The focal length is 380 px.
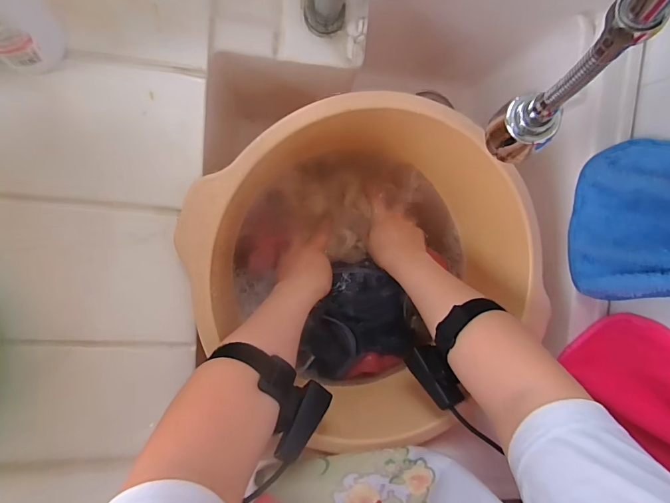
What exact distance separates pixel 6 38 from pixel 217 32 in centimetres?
16.4

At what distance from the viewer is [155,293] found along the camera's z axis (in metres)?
0.368

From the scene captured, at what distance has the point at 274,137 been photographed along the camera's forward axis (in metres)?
0.366

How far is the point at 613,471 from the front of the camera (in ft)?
0.789

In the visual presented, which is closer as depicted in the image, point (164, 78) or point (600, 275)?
point (164, 78)

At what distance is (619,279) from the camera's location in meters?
0.406

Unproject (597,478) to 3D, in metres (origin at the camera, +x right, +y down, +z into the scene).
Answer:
(0.167, 0.143, 0.240)

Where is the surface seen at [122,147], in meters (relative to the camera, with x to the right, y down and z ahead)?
(-0.198, -0.097, 0.353)

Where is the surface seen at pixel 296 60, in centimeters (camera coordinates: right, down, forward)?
(-3.9, -19.7, 39.0)

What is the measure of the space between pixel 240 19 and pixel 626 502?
1.589 ft

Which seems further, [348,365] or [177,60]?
[348,365]

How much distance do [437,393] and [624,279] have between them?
0.765ft

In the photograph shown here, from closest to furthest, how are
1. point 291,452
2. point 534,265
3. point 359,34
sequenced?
point 291,452 → point 359,34 → point 534,265

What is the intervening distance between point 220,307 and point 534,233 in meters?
0.352

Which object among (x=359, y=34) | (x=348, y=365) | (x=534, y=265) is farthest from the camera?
(x=348, y=365)

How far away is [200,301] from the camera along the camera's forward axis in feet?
1.196

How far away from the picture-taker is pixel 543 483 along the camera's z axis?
0.856ft

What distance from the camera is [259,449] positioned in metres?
0.302

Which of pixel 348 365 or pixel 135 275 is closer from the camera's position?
pixel 135 275

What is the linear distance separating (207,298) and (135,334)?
3.04 inches

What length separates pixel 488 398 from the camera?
0.337 metres

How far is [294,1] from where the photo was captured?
0.380m

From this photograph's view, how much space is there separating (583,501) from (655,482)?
46 mm
